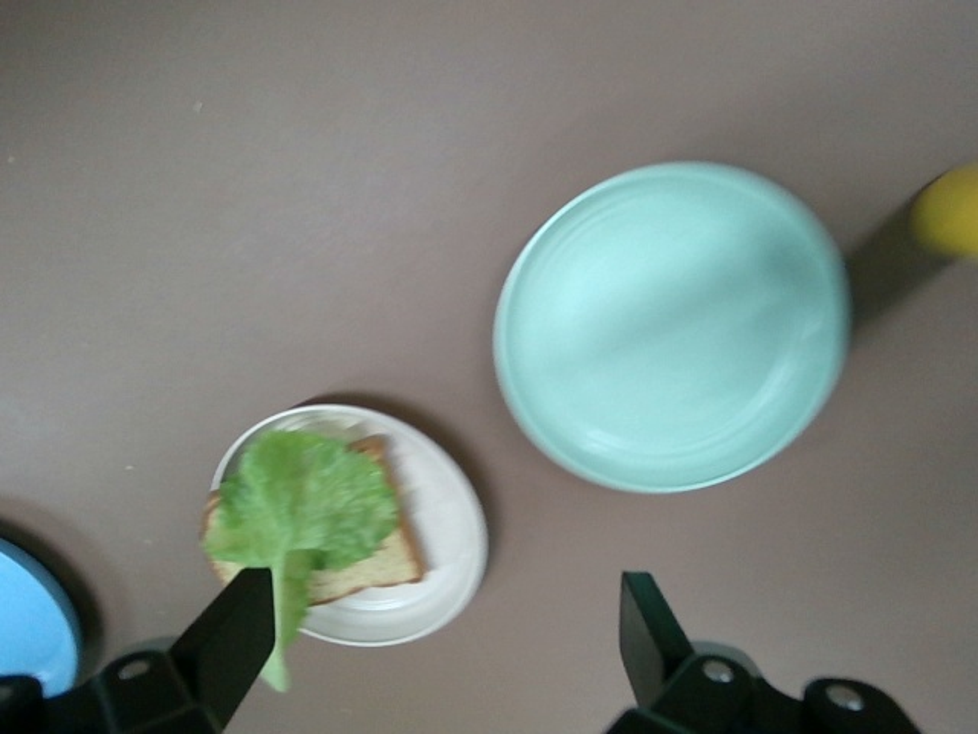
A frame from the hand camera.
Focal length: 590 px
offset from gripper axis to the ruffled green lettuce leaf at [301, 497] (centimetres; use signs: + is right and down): -11.2, 5.0
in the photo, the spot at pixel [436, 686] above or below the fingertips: below
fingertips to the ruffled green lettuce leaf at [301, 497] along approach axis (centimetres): 22.0
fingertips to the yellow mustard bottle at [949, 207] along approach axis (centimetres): 15.5
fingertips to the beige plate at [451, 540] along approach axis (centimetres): 25.8
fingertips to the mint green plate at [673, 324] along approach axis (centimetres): 20.7
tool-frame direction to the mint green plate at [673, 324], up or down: up
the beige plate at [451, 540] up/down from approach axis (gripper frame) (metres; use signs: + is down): 0.095
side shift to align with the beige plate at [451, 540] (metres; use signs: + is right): -0.017
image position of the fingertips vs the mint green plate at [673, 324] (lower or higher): lower
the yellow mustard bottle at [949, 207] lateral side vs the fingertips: right
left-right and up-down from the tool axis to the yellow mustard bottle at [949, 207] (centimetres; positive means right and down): 25.0, -12.7
